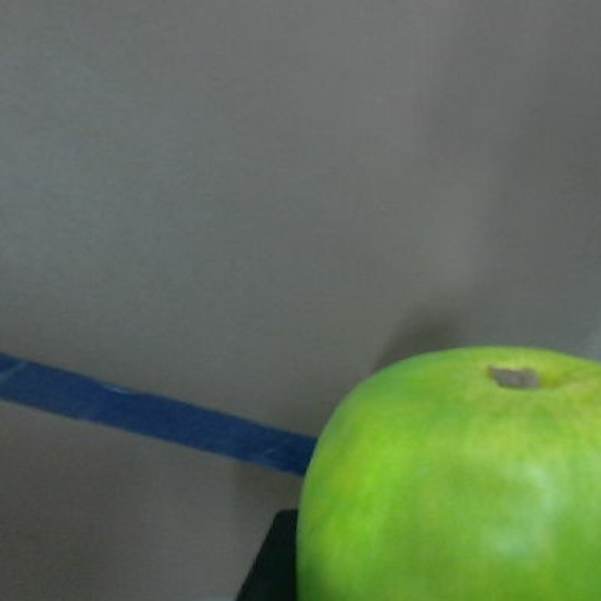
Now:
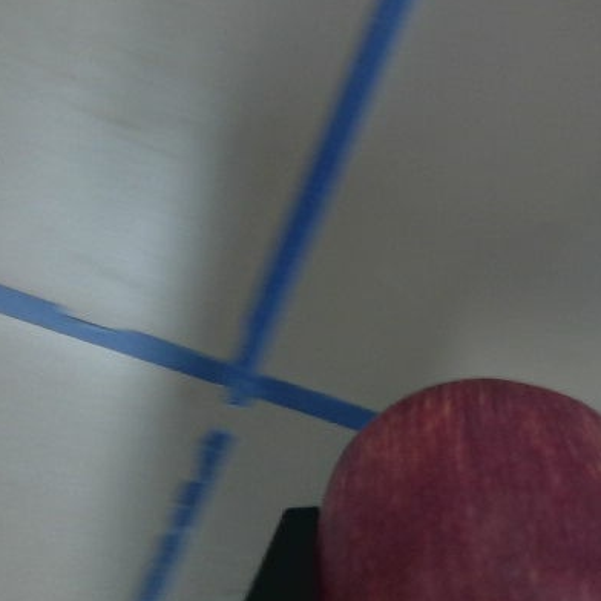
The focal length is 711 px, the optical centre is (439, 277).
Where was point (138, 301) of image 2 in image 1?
out of view
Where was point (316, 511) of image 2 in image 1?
on the gripper
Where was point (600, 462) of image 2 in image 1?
moved
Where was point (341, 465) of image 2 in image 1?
moved
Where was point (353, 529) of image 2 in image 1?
moved
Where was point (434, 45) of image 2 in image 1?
out of view
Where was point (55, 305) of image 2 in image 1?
out of view
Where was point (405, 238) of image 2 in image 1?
out of view
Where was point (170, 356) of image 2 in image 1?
out of view
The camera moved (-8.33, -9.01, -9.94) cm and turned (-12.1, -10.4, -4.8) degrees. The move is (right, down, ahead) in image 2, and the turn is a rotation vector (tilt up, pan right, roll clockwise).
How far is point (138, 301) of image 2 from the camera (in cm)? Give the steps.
Same point in image 1: out of view, so can't triangulate
Depth by eye ~ 24.1 cm
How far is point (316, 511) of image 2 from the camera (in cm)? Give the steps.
Same point in image 1: it moves with the camera, so can't triangulate
Depth by eye ~ 15.2 cm
